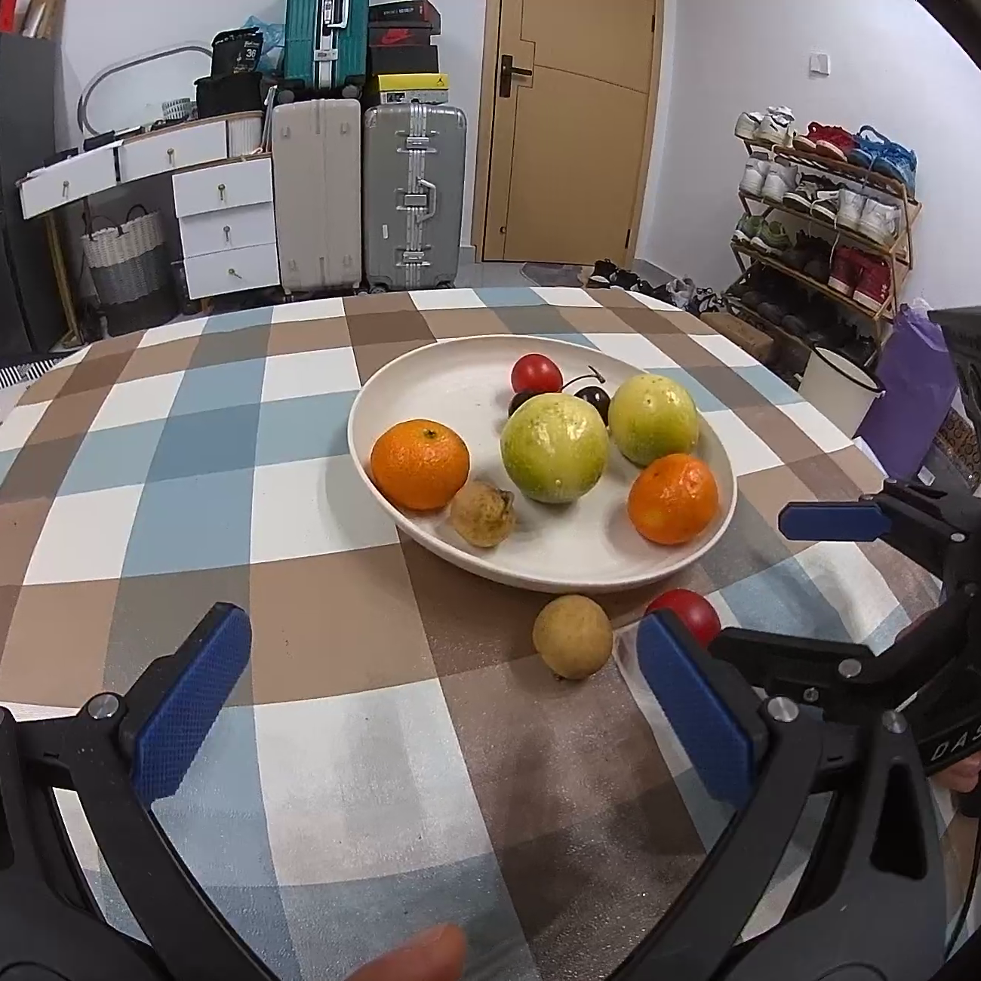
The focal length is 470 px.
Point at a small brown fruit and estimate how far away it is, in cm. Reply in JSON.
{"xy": [483, 512], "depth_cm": 20.9}
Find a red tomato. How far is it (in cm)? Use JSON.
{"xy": [533, 373], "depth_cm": 30.1}
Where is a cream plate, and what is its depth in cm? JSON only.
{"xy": [583, 546], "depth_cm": 23.2}
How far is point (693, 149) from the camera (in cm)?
184.3
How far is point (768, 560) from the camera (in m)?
0.228
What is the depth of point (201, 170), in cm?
128.1
